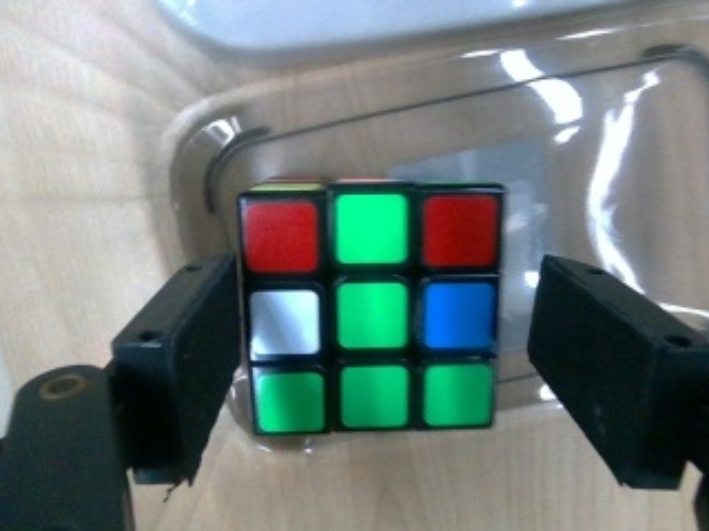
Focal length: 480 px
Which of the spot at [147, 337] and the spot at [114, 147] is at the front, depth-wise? The spot at [147, 337]
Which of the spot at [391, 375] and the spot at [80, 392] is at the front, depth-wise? The spot at [80, 392]
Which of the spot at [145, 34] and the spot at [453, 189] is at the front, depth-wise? The spot at [453, 189]
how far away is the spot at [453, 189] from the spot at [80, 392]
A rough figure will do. 64 millimetres
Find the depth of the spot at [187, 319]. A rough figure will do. 71 millimetres
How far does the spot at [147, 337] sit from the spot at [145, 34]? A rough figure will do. 119 millimetres
